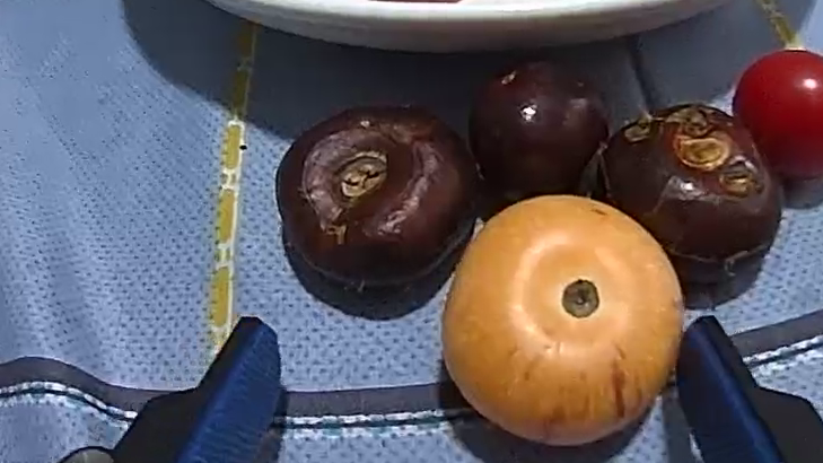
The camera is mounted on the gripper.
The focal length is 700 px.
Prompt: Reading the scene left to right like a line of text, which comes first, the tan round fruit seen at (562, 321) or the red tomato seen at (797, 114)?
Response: The tan round fruit

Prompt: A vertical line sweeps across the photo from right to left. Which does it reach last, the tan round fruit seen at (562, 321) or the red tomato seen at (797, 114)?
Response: The tan round fruit

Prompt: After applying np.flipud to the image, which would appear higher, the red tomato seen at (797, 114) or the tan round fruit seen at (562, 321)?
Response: The tan round fruit

